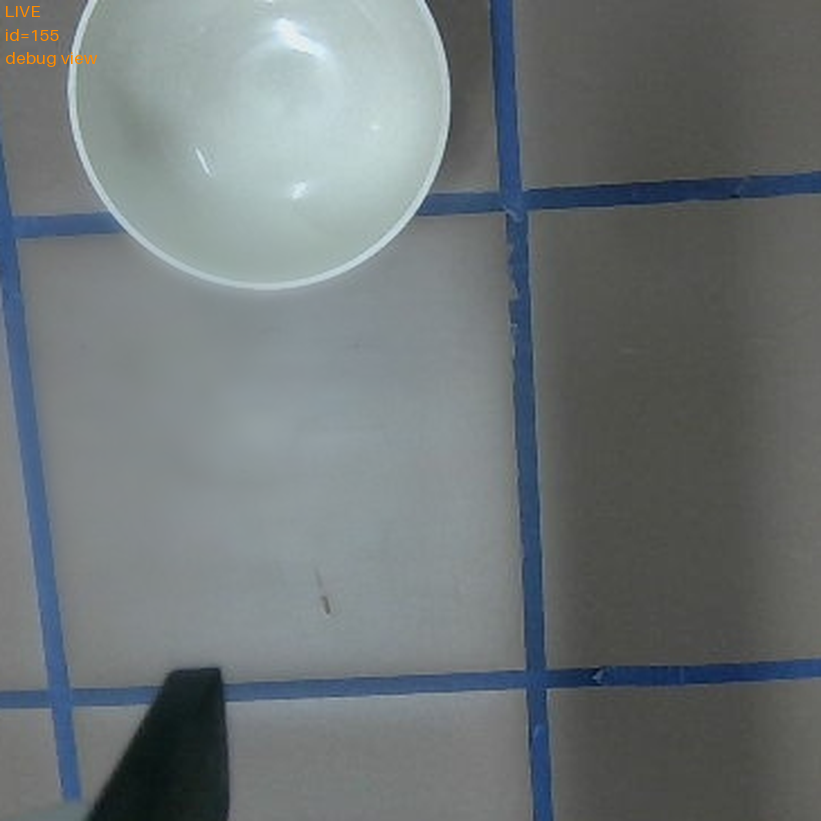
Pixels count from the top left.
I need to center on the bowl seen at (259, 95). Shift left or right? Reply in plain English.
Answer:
The side of the gripper that the bowl seen at (259, 95) is on is the left.
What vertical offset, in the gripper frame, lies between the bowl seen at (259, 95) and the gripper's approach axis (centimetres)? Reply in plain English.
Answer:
The up/down move of the end effector in its own frame that lines it up with the bowl seen at (259, 95) is 11.9 cm up.
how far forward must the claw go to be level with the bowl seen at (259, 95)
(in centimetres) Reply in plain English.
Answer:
Projected onto the approach axis, the distance from the fingertips to the bowl seen at (259, 95) comes to 33.0 cm.
